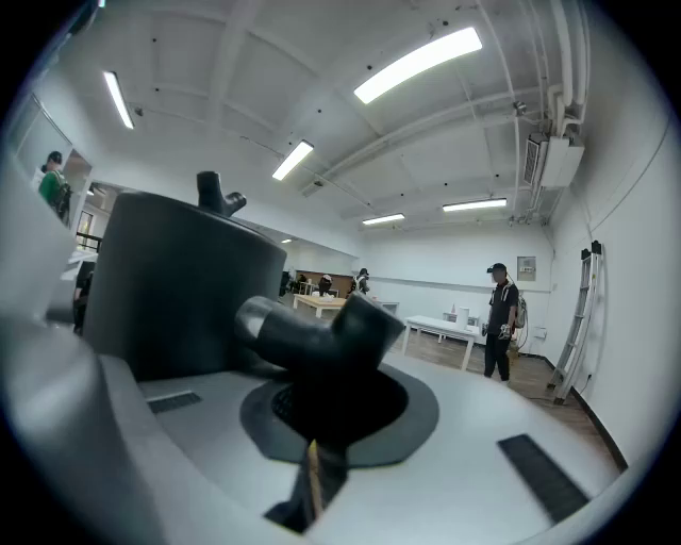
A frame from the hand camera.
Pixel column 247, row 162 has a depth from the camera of 341.8 centimetres.
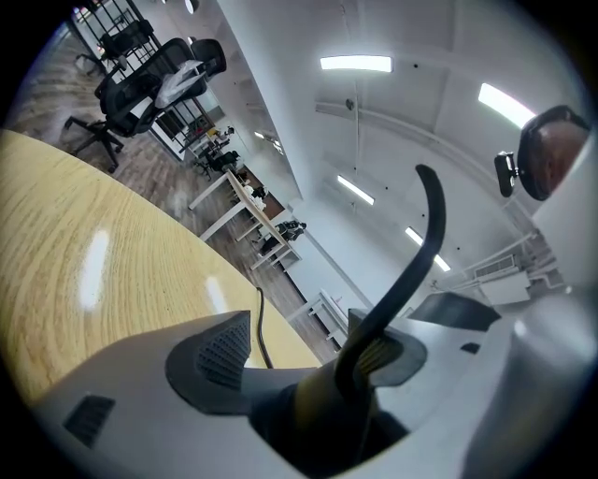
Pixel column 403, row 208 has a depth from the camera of 317.2 centimetres.
